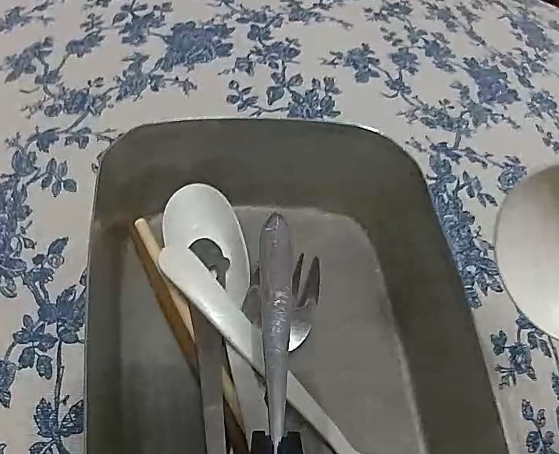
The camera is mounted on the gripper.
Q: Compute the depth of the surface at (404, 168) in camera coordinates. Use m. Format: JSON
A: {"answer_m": 0.192}
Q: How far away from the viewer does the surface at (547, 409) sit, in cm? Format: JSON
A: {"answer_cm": 18.9}
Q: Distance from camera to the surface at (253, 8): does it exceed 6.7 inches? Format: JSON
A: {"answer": true}
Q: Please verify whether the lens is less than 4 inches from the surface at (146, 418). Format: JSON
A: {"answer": false}
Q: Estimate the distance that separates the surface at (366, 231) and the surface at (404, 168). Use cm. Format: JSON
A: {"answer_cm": 4.5}
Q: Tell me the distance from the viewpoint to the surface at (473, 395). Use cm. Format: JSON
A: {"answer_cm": 14.5}
